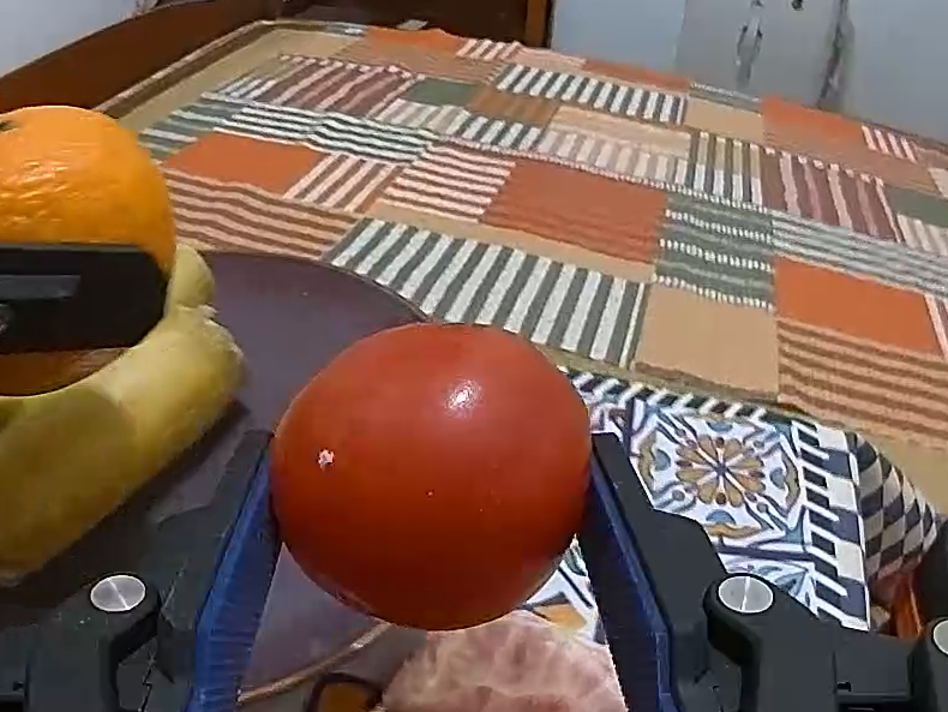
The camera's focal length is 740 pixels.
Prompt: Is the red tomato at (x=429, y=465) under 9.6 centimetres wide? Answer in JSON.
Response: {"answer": true}

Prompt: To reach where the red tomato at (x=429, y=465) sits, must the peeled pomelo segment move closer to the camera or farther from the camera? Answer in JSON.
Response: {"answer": "closer"}

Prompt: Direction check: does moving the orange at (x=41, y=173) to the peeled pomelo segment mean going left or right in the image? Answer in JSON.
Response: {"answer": "right"}

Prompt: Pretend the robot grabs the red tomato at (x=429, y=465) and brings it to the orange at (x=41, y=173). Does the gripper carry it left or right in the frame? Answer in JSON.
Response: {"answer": "left"}

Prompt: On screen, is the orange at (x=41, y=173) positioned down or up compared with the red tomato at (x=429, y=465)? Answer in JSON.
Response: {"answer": "up"}

